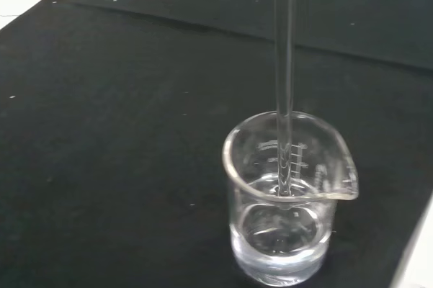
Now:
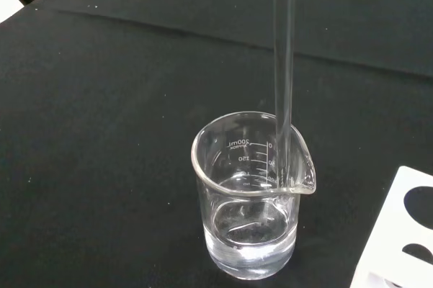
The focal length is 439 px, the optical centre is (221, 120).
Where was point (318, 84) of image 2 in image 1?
[346, 81]
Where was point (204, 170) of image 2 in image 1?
[236, 171]
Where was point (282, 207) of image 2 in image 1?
[316, 212]
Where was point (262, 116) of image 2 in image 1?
[298, 116]
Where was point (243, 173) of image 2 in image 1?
[273, 175]
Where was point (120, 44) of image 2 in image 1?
[139, 39]
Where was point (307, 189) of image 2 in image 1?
[346, 194]
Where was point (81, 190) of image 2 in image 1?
[102, 189]
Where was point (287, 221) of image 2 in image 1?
[320, 227]
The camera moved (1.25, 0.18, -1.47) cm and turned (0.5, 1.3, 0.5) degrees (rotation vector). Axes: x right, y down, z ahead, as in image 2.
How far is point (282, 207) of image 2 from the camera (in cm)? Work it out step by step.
Match in image 1: (316, 212)
Lens distortion: small
Corrected for the turn = (316, 212) rotated by (-0.5, -1.3, -0.5) degrees = (307, 215)
Shift in x = 307 - 282 = 25 px
Pixels from centre = 307 - 221 = 86 px
Depth = (focal length · move right - pixels from centre · move ahead) / shift = (439 · 1.25 - 86 · (-1.47)) / 25 = (548.75 - (-126.42)) / 25 = 675.17 / 25 = 27.0 cm
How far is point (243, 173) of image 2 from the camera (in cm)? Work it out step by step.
Match in image 1: (273, 175)
Lens distortion: small
Corrected for the turn = (273, 175) rotated by (-0.5, -1.3, -0.5) degrees = (263, 178)
Shift in x = 263 - 243 = 20 px
Pixels from centre = 263 - 221 = 42 px
Depth = (focal length · move right - pixels from centre · move ahead) / shift = (439 · 1.25 - 42 · (-1.47)) / 20 = (548.75 - (-61.74)) / 20 = 610.49 / 20 = 30.5 cm
